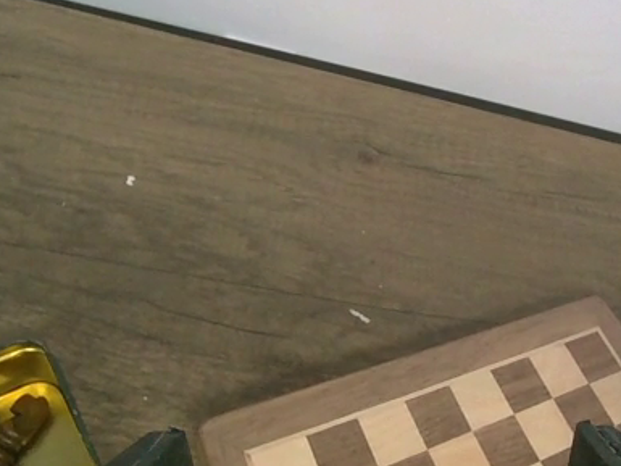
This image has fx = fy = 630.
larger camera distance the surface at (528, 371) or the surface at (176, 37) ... the surface at (176, 37)
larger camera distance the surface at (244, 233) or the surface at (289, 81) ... the surface at (289, 81)
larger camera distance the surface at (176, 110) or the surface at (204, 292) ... the surface at (176, 110)
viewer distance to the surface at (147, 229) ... 429 millimeters
